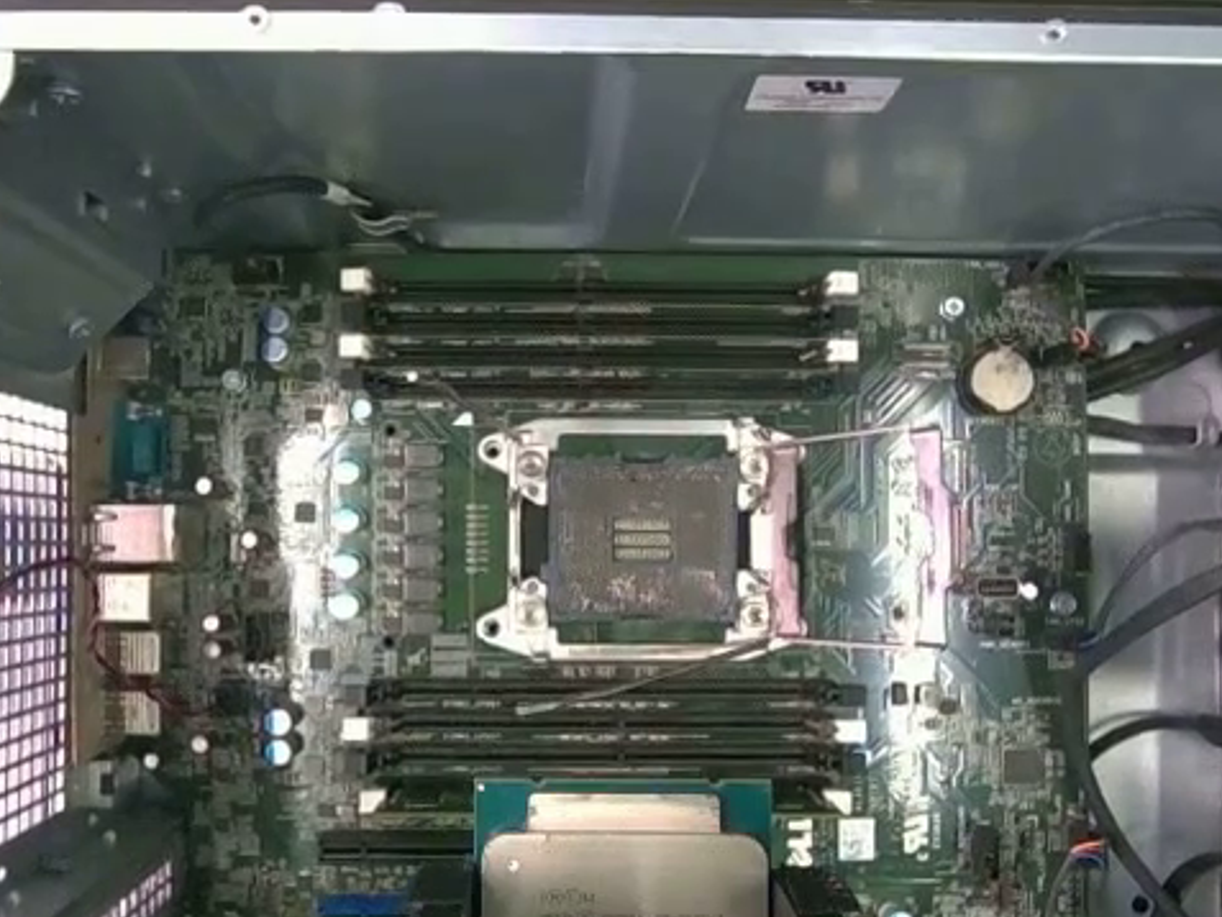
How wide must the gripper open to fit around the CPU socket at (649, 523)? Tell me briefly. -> Something like 88 millimeters.
